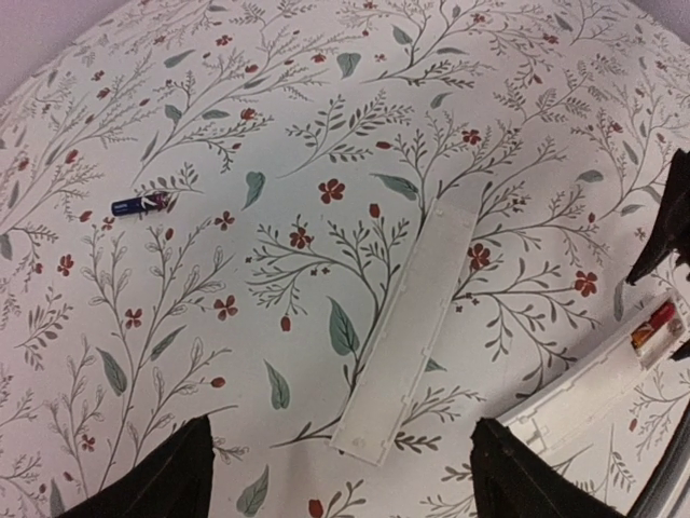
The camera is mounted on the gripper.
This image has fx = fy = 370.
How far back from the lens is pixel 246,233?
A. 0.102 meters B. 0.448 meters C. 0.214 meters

C.

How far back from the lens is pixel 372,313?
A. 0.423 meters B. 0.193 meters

B.

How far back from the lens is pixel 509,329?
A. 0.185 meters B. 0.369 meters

A.

